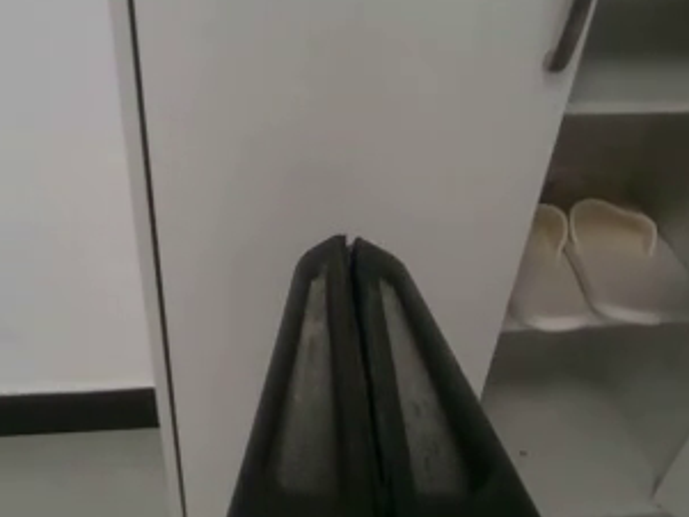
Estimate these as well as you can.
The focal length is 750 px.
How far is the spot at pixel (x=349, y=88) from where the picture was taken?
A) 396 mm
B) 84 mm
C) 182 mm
A
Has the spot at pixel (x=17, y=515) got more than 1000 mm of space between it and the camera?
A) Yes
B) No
B
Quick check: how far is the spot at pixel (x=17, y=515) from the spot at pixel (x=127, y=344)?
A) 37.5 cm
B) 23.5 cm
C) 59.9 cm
B
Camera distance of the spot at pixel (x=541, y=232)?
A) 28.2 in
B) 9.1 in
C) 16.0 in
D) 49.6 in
A
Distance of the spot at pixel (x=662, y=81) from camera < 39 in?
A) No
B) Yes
B
